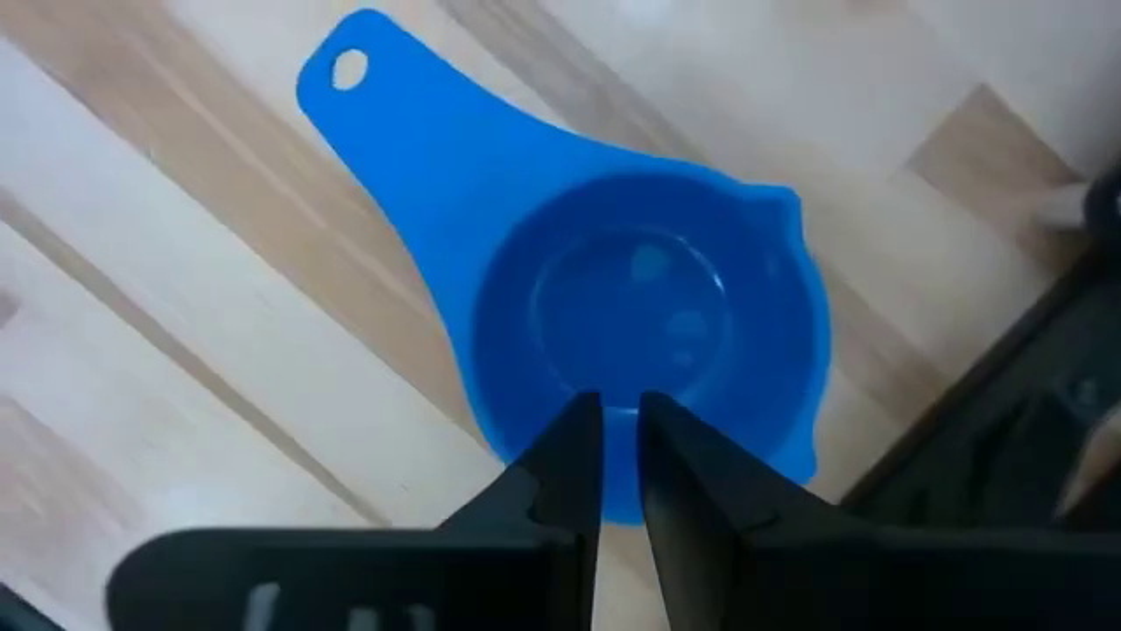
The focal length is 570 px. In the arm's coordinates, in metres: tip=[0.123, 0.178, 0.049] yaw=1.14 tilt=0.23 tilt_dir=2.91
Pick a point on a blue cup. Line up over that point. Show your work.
Blue cup: at (617, 265)
Going straight down, the gripper lands at: (616, 370)
Offset right in the picture ≈ 0.000 m
Offset up in the picture ≈ 0.026 m
Picture right, in the arm's axes = (cos(yaw), sin(yaw)) = (cos(1.14), sin(1.14)) = (0.418, 0.909)
Picture up, in the arm's axes = (-sin(yaw), cos(yaw)) = (-0.909, 0.418)
Move = offset right * picture right + offset up * picture up = 0.000 * (0.418, 0.909) + 0.026 * (-0.909, 0.418) = (-0.024, 0.011) m
Target = tip + move = (0.123, 0.178) + (-0.024, 0.011) = (0.099, 0.189) m
Length of the move = sqrt((-0.024)^2 + 0.011^2) = 0.026 m
Lined up before moving (within 0.02 m)? 0.026 >= 0.02, so no
